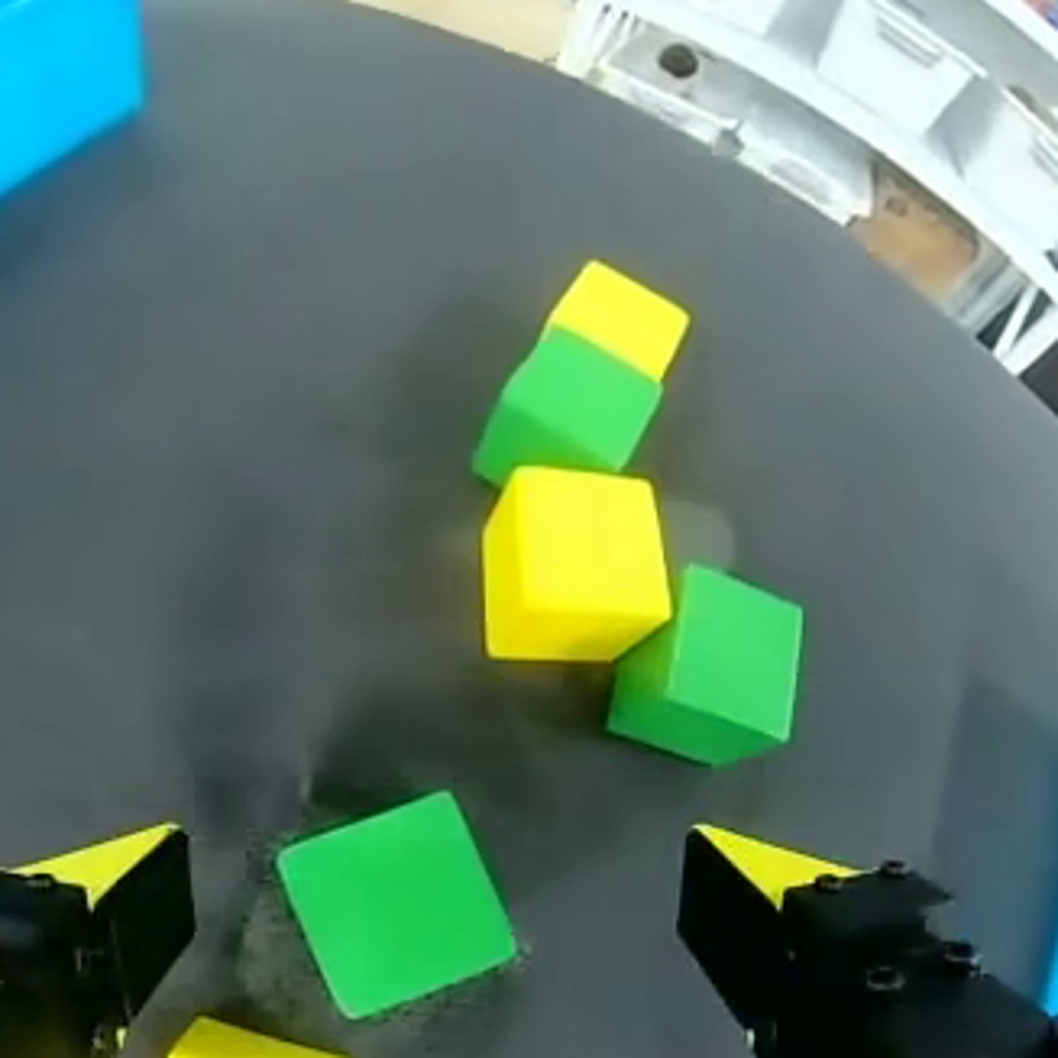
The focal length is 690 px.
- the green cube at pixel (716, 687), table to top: 0.029 meters.
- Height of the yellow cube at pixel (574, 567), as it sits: 0.029 meters.
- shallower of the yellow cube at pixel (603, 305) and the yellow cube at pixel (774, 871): The yellow cube at pixel (774, 871).
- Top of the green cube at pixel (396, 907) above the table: 0.031 meters.
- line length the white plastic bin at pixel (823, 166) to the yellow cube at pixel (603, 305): 1.326 meters.
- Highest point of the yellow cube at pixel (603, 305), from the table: 0.028 meters.
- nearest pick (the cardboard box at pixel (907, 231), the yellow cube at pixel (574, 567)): The yellow cube.
